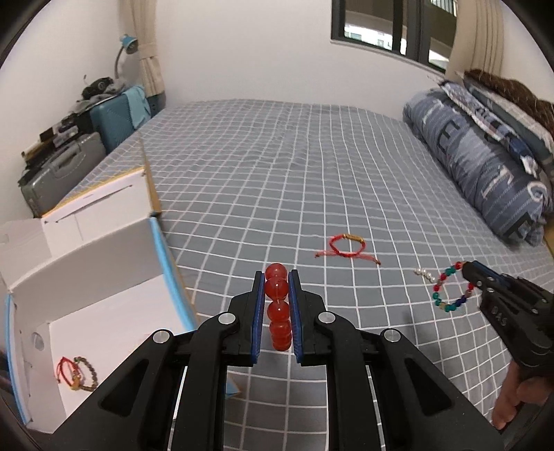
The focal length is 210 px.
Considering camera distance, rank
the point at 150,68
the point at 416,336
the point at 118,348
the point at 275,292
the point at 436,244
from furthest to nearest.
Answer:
the point at 150,68
the point at 436,244
the point at 416,336
the point at 118,348
the point at 275,292

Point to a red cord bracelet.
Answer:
(346, 246)

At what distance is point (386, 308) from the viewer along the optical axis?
0.924ft

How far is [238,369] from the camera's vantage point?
223 mm

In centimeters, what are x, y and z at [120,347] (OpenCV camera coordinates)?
(-22.7, 17.6, 21.2)

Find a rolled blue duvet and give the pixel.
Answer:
[484,166]

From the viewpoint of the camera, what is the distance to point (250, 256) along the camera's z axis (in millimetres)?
354

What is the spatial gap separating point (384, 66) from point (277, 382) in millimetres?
1284

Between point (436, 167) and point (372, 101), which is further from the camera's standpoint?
point (372, 101)

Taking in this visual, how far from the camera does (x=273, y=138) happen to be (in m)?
0.753

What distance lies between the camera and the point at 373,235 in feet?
1.320

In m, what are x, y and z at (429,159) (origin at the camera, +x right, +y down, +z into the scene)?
(0.682, -0.301, 0.727)

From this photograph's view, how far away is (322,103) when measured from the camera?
0.972 m

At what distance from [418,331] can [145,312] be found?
16.59 inches

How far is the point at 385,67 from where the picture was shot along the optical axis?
2.473 feet

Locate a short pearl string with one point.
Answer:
(425,275)

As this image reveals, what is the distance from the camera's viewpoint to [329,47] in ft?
2.463

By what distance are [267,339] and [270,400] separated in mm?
85

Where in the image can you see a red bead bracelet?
[278,305]

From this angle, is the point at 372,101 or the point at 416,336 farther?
the point at 372,101

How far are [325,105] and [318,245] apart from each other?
897 mm

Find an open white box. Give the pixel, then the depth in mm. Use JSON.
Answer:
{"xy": [96, 277], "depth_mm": 230}
